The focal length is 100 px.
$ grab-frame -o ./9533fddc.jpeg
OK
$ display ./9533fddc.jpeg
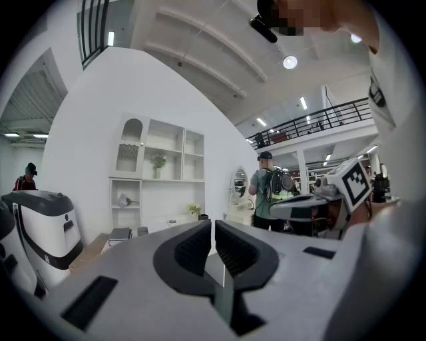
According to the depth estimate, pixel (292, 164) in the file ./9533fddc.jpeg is 15.4 feet from the camera.
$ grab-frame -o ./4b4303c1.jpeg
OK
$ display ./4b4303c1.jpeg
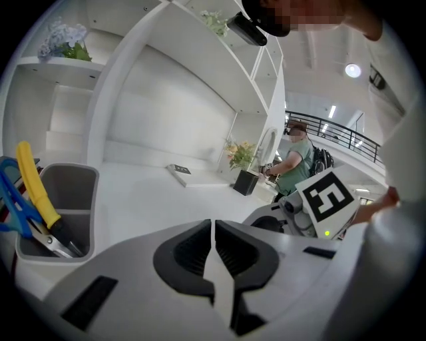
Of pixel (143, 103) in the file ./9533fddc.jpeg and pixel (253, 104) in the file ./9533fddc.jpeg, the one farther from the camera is pixel (253, 104) in the file ./9533fddc.jpeg.
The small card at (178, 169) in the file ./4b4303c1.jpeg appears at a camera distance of 1.5 feet.
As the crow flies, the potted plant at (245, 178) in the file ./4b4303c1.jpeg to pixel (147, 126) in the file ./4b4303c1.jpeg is 1.8 feet.
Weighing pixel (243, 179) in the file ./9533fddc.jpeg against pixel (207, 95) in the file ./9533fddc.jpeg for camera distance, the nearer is pixel (243, 179) in the file ./9533fddc.jpeg.
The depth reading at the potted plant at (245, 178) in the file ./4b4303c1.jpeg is 1.8 feet.
